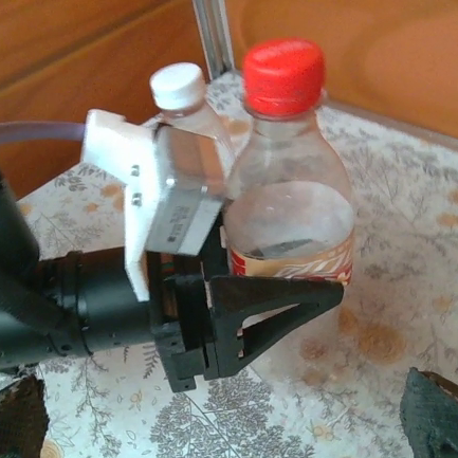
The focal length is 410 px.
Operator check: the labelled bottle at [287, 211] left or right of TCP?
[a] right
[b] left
a

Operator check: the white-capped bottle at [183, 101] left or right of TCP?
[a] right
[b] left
b

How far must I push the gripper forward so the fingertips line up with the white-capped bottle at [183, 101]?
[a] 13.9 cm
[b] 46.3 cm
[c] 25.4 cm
c

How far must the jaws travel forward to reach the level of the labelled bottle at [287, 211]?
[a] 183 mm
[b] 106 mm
b

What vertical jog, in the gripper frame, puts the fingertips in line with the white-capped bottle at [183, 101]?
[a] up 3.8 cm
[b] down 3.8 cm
a

